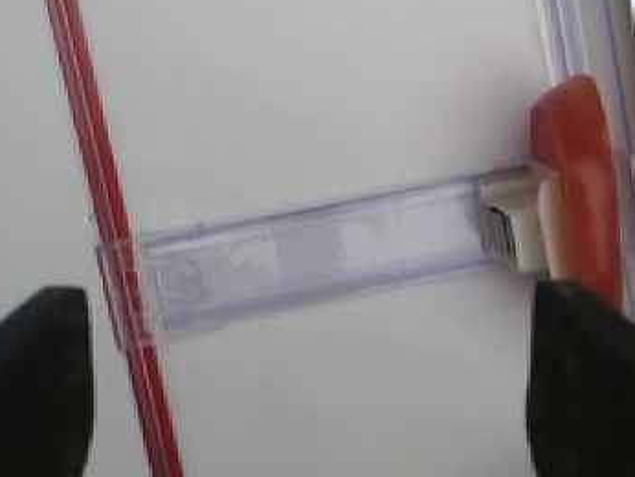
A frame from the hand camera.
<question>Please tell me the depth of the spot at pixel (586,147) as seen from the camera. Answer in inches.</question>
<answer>10.0 inches</answer>
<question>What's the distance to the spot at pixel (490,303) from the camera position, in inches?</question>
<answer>12.8 inches</answer>
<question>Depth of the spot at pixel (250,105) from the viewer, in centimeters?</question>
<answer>30.7 centimeters</answer>
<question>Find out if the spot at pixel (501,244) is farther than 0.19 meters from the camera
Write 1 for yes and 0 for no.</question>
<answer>1</answer>
